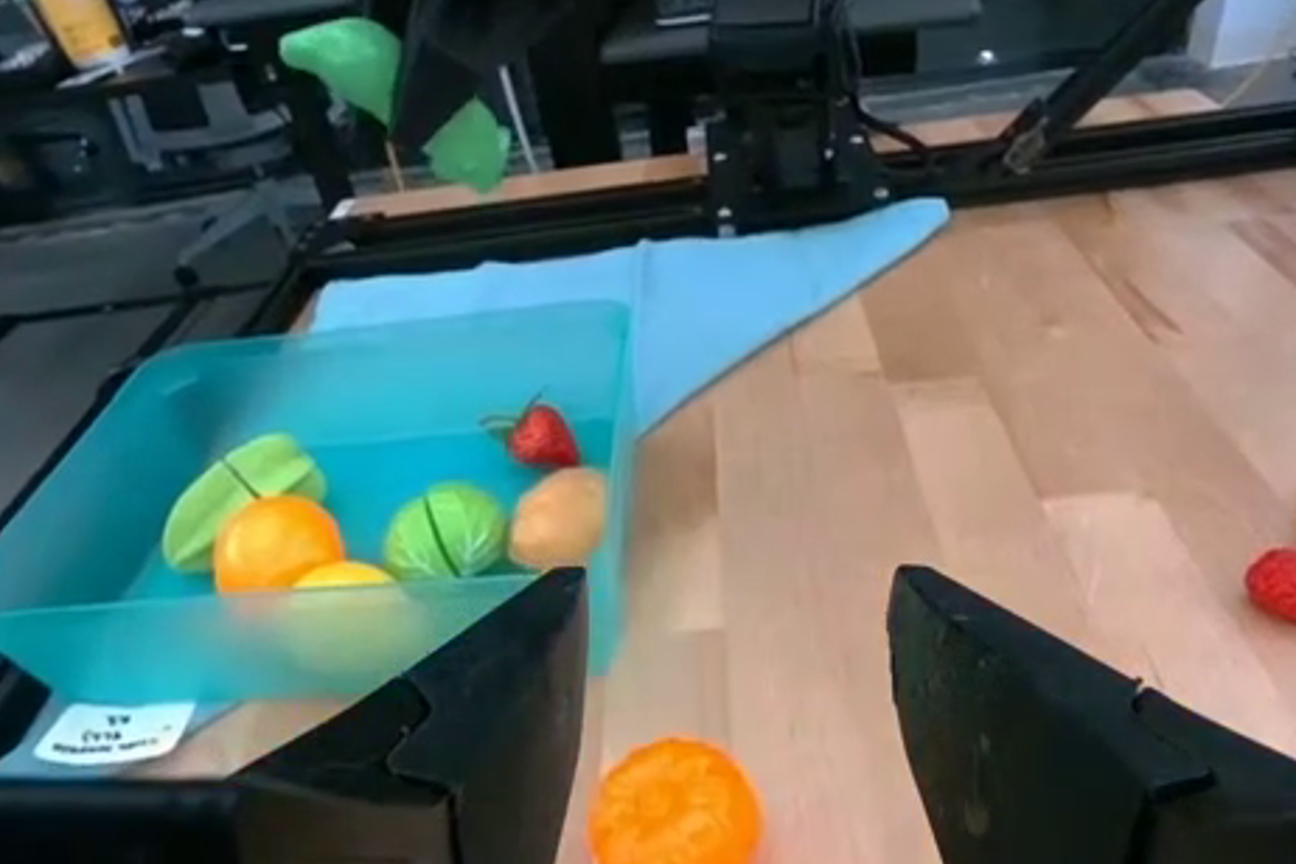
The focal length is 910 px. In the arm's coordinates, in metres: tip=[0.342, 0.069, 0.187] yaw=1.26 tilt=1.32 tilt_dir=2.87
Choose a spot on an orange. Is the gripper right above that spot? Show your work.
Orange: pixel (674, 806)
Spot straight below the gripper: below the picture
Offset right in the picture ≈ -0.030 m
Offset up in the picture ≈ 0.077 m
Picture right, in the arm's axes = (cos(yaw), sin(yaw)) = (cos(1.26), sin(1.26)) = (0.306, 0.952)
Picture up, in the arm's axes = (-sin(yaw), cos(yaw)) = (-0.952, 0.306)
Move = offset right * picture right + offset up * picture up = -0.030 * (0.306, 0.952) + 0.077 * (-0.952, 0.306) = (-0.082, -0.005) m
Goal = tip + move = (0.342, 0.069) + (-0.082, -0.005) = (0.260, 0.064) m
Distance to move = sqrt((-0.082)^2 + (-0.005)^2) = 0.082 m
Lined up (within 0.02 m)? 0.082 >= 0.02, so no
